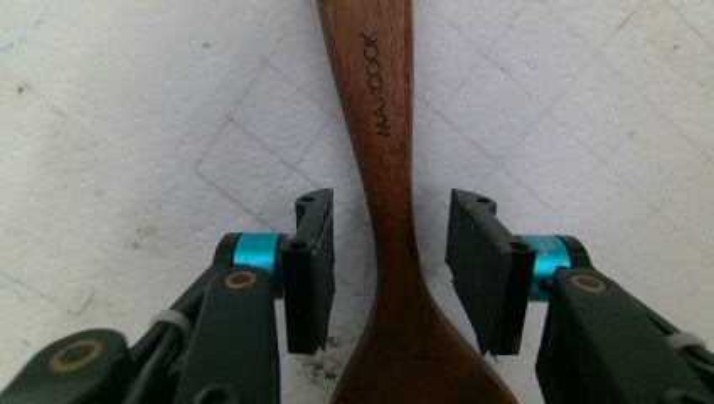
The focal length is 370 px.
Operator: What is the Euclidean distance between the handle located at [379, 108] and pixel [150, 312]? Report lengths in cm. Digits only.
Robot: 10.6
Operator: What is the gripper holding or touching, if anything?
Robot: The gripper isn't holding or touching anything.
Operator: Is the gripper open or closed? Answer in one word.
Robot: Open
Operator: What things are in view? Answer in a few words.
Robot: Wooden utensil, black gripper, marked white surface
